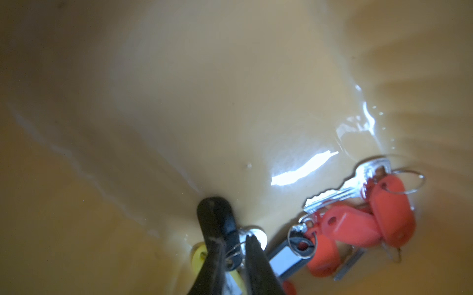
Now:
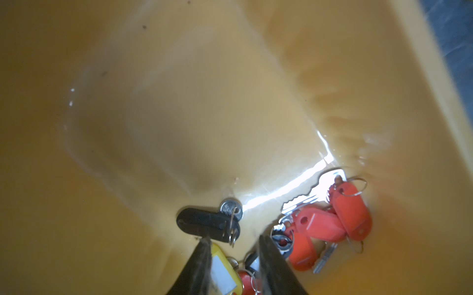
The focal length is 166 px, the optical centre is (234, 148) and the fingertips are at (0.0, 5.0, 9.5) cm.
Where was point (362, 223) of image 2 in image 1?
[403, 227]
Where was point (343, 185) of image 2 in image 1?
[386, 179]
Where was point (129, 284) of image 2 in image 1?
out of view
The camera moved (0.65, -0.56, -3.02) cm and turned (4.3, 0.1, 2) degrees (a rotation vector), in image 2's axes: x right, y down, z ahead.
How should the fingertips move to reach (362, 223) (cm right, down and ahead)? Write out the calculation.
In image 1: (403, 227)
Lens distortion: small
Without the rotation = (403, 227) rotated by (-4.3, -0.1, -2) degrees = (412, 236)
Disparity in x = 412 − 362 = 50 px
Pixels from centre = 412 − 234 = 178 px
Depth = (focal length × move right − pixels from centre × move ahead) / disparity = (166 × 0.65 − 178 × (-3.02)) / 50 = (107.9 − (-537.56)) / 50 = 645.46 / 50 = 12.9 cm
Right of the camera ≈ 10.0 cm
Down from the camera ≈ 5.5 cm
Offset = (right, down, depth) − fingertips = (10.0, 5.5, 12.9) − (0.0, 5.0, 9.5) = (10.0, 0.5, 3.4) cm
If I closed now, would that point be between the fingertips? no
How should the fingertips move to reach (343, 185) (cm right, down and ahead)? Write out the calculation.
In image 1: (386, 179)
Lens distortion: small
Without the rotation = (386, 179) rotated by (-4.3, -0.1, -2) degrees = (389, 187)
Disparity in x = 389 − 343 = 46 px
Pixels from centre = 389 − 234 = 155 px
Depth = (focal length × move right − pixels from centre × move ahead) / disparity = (166 × 0.65 − 155 × (-3.02)) / 46 = (107.9 − (-468.1)) / 46 = 576 / 46 = 12.5 cm
Right of the camera ≈ 8.2 cm
Down from the camera ≈ 2.6 cm
Offset = (right, down, depth) − fingertips = (8.2, 2.6, 12.5) − (0.0, 5.0, 9.5) = (8.2, -2.4, 3.0) cm
If I closed now, would that point be between the fingertips? no
